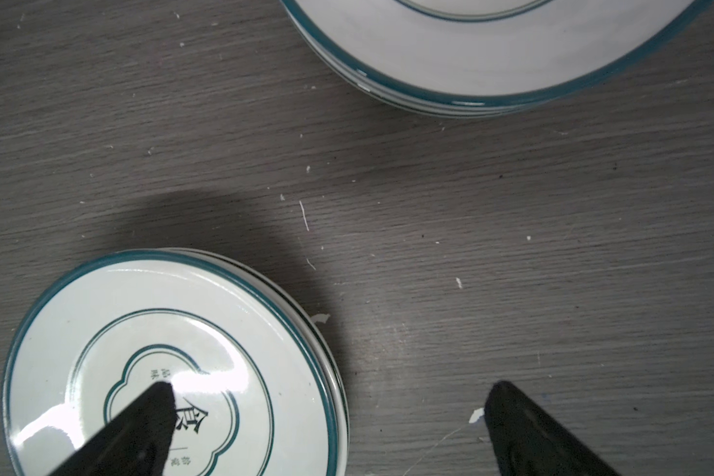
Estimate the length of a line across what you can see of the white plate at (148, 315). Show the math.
Real span ≈ 15.9 cm
Edges: (5, 371), (324, 377)
Span in the image = √((324 - 5)² + (377 - 371)²) = 319 px
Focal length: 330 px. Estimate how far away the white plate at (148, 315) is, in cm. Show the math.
Distance = focal length · real span / span in the image = 330 · 15.9 / 319 = 16.4 cm
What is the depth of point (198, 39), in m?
0.180
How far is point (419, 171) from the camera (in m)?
0.175
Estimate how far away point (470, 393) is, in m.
0.184
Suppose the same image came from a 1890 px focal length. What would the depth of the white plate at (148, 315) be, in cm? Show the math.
Distance = focal length · real span / span in the image = 1890 · 15.9 / 319 = 94.2 cm
